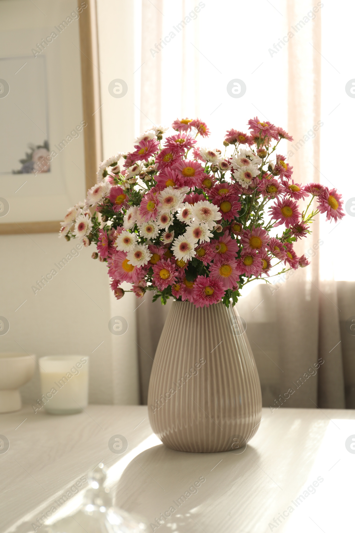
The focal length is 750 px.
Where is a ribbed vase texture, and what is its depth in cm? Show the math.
Location: (204, 381)
Opposite edges: (200, 307), (207, 451)
Span in pixels = √((207 − 200)² + (451 − 307)²) = 144 px
Actual span ≈ 19.8 cm
Distance = focal length × actual span / span in pixels = 750 × 19.8 / 144 = 103.1 cm
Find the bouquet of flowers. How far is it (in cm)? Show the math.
Location: (198, 212)
Opposite edges: (59, 234), (338, 193)
Span in pixels = √((338 − 59)² + (234 − 193)²) = 282 px
Actual span ≈ 37.2 cm
Distance = focal length × actual span / span in pixels = 750 × 37.2 / 282 = 98.9 cm
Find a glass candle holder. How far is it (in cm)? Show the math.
Location: (64, 383)
Opposite edges: (64, 355), (64, 414)
Span in pixels = 414 − 355 = 59 px
Actual span ≈ 10.3 cm
Distance = focal length × actual span / span in pixels = 750 × 10.3 / 59 = 130.9 cm
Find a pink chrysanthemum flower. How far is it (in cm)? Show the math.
Location: (124, 268)
Opposite edges: (108, 259), (141, 279)
Span in pixels = √((141 − 108)² + (279 − 259)²) = 39 px
Actual span ≈ 5.0 cm
Distance = focal length × actual span / span in pixels = 750 × 5.0 / 39 = 96.2 cm
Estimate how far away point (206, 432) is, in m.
1.024
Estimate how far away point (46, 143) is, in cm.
144.2
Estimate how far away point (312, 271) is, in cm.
140.9
